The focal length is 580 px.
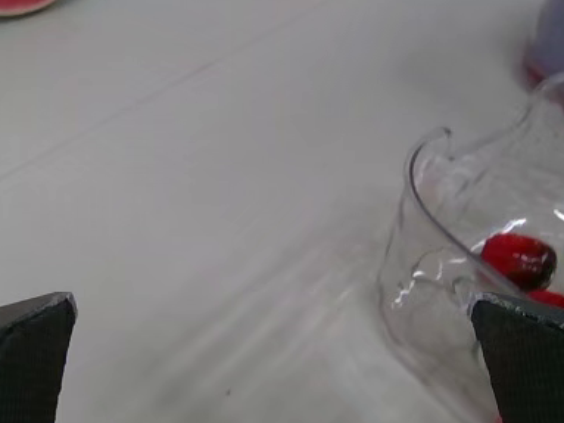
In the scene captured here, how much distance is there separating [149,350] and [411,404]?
101 mm

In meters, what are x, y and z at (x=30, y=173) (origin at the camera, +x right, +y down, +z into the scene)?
(-0.129, -0.020, 0.288)

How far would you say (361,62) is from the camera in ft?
1.325

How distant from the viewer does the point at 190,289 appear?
0.243 meters

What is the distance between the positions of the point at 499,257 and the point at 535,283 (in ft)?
0.060

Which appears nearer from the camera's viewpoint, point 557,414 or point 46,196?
point 557,414

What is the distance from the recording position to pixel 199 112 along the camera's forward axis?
0.343 metres

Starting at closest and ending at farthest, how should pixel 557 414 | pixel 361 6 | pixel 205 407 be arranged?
pixel 557 414 < pixel 205 407 < pixel 361 6

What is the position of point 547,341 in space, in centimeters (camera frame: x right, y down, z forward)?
(3.7, 1.8, 8.3)

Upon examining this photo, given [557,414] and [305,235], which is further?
[305,235]

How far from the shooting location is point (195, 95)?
1.169 ft

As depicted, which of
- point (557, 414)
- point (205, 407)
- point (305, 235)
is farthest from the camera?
point (305, 235)

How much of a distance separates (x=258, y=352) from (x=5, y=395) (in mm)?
163

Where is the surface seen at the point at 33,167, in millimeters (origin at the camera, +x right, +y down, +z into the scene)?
(-129, -23, 292)

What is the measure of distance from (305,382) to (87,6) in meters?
0.344

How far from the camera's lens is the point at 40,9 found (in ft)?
1.401

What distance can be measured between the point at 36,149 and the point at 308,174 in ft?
0.478

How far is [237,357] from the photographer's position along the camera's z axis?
221 millimetres

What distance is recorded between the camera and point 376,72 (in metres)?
0.395

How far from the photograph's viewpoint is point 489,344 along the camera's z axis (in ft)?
0.335

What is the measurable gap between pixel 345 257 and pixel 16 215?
0.155 meters

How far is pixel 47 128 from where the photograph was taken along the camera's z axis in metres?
0.318
